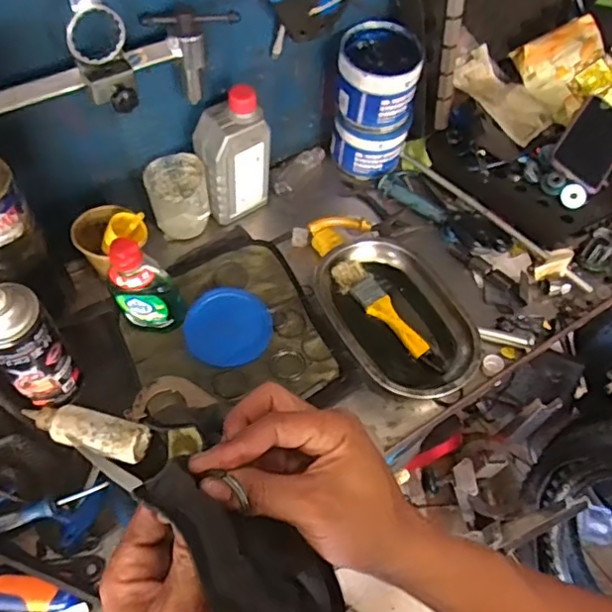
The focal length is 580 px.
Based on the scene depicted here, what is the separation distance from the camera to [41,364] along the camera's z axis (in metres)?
0.566

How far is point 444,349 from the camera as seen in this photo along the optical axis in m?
0.684

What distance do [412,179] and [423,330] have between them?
252mm

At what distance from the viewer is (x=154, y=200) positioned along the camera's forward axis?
0.714m

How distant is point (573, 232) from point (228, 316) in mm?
448

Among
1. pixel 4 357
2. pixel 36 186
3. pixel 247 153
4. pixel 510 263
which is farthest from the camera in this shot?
pixel 510 263

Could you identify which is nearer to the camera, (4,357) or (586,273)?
(4,357)

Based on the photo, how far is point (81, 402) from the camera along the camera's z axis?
0.622 meters

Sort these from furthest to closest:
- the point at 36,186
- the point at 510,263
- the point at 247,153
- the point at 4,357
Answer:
the point at 510,263 → the point at 247,153 → the point at 36,186 → the point at 4,357

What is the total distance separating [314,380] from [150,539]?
1.147 ft

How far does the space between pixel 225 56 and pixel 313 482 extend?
0.505 metres

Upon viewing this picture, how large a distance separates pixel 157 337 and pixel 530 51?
66.2 centimetres

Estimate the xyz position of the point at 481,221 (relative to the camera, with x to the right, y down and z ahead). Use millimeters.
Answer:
(236, -114, 779)

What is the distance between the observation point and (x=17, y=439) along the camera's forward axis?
602 millimetres

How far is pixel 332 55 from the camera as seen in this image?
2.382 ft

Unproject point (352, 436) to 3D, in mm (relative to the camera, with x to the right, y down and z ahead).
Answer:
(27, 76, 337)

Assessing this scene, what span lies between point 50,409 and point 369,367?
0.342 metres

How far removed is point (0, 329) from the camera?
51.4 cm

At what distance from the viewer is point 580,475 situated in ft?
3.776

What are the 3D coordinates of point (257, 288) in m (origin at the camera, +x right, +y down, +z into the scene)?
(-0.060, -0.021, 0.718)

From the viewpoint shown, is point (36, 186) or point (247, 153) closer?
point (36, 186)

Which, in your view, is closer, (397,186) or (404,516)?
(404,516)

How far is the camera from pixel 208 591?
27.7 centimetres
